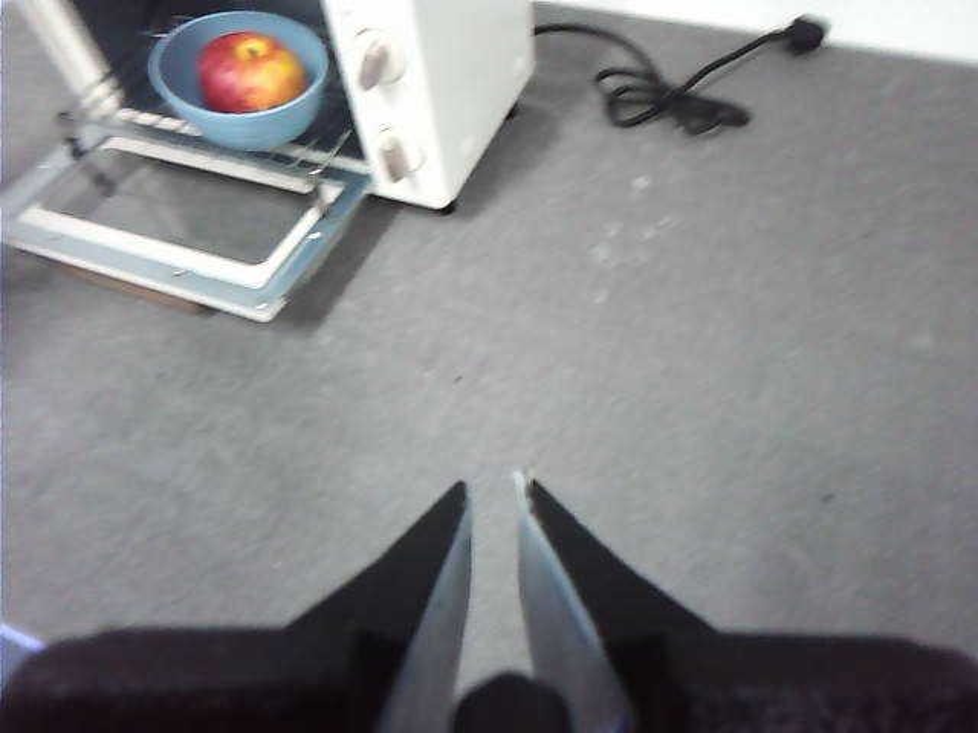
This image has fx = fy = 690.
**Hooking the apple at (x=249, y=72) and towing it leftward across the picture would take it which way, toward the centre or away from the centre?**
away from the centre

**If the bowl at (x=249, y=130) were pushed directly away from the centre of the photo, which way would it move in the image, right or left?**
left

